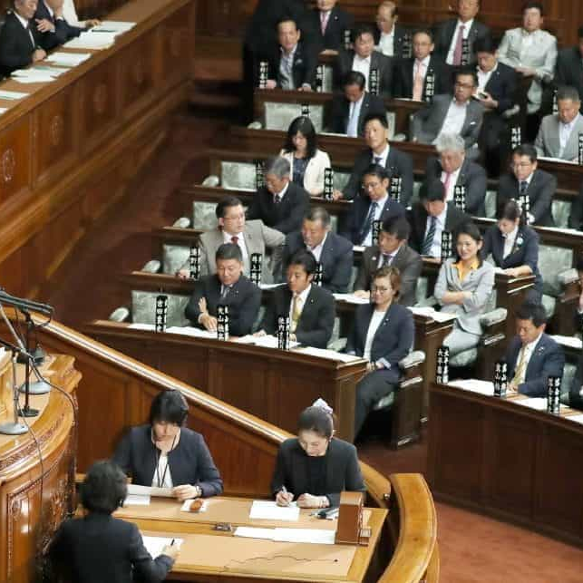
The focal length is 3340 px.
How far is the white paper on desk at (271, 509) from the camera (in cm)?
1174.2
